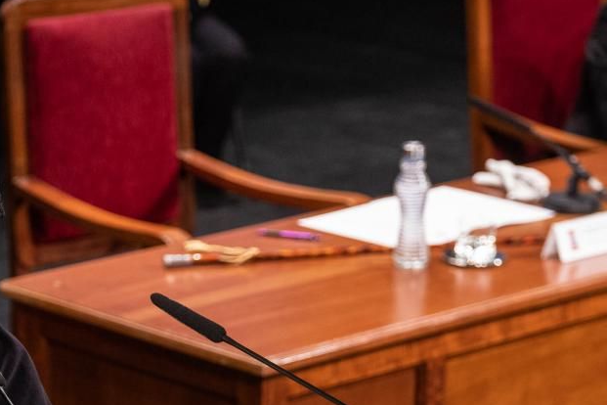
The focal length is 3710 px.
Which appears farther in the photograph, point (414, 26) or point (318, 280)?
point (414, 26)

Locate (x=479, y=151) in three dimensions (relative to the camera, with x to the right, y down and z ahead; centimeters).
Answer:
(45, -13, 951)

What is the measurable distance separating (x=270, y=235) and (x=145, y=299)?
0.89m

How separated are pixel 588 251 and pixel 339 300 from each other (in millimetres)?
690

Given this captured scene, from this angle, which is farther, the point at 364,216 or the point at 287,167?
the point at 287,167

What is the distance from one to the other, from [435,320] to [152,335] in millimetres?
517

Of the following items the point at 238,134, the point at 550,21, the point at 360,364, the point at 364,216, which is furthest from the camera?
the point at 238,134

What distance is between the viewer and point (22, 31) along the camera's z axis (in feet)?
27.0

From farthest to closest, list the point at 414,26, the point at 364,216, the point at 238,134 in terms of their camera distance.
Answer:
1. the point at 414,26
2. the point at 238,134
3. the point at 364,216

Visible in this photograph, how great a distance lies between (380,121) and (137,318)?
29.5ft

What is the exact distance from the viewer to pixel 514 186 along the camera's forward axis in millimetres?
8015

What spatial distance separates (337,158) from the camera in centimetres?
1424

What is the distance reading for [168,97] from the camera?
876cm

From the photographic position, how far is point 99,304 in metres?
6.55

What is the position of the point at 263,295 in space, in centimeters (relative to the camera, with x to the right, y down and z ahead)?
(-7, 17, 669)

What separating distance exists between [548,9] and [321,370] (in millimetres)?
3726

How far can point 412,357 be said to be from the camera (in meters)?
6.44

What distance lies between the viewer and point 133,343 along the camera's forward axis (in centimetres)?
643

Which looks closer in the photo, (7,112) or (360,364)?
(360,364)

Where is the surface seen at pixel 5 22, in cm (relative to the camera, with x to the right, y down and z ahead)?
(-66, -39, 816)

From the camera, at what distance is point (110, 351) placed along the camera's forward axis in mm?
6529

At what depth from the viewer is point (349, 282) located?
6.89 m

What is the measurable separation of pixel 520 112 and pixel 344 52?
8.20 m
